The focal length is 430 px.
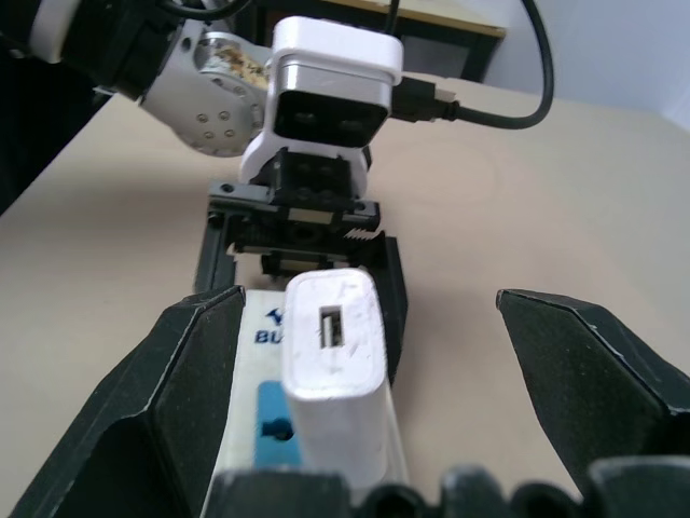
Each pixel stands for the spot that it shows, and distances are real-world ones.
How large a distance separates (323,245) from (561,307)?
0.432 feet

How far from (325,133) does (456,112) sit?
0.190 feet

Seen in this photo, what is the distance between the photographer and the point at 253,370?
5.98 inches

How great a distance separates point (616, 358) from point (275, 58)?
13.4cm

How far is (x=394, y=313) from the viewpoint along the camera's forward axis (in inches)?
7.32

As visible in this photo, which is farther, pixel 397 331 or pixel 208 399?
pixel 397 331

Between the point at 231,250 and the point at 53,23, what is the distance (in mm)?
128

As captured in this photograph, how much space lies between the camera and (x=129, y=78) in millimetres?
213

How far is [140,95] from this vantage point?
222mm

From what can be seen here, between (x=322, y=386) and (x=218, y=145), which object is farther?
(x=218, y=145)

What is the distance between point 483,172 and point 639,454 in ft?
1.296

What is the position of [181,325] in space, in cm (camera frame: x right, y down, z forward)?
(-2.7, 1.2, 7.3)

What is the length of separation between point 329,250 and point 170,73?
4.80 inches

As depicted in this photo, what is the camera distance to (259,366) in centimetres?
15.3

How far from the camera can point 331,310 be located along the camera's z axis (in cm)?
11.1

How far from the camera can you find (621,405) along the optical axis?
0.064 metres

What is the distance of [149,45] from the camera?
0.207 meters

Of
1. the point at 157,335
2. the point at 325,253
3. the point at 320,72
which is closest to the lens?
the point at 157,335

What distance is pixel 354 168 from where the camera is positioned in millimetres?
200

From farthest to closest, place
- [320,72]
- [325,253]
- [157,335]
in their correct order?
[325,253]
[320,72]
[157,335]

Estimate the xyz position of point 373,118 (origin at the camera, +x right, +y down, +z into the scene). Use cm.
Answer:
(1.3, -5.2, 16.0)

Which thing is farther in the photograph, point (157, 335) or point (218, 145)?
point (218, 145)

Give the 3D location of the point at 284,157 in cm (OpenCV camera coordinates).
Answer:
(-2.4, -4.4, 18.7)
